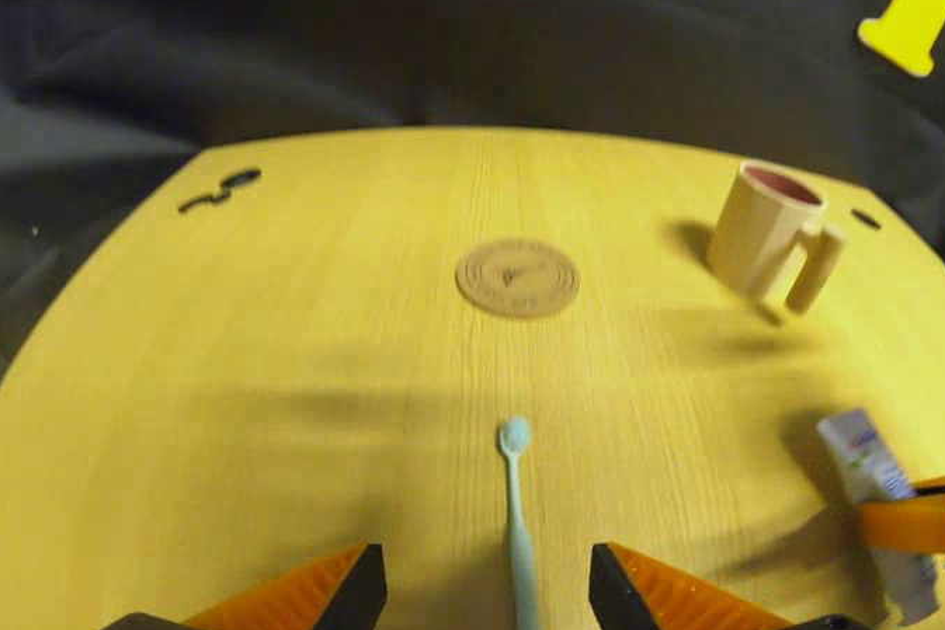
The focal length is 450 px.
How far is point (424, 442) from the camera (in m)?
0.23
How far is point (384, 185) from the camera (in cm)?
43.4
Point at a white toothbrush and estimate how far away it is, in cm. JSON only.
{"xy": [514, 432], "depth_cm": 23.8}
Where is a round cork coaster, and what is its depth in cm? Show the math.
Position in the image: (514, 275)
Edges: (457, 278), (577, 278)
Size in the image = 577 - 457 = 120 px
Actual size ~ 9.1 cm
Distance from the camera = focal length * actual size / size in the image = 450 * 9.1 / 120 = 34.1 cm
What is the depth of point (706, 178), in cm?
48.5
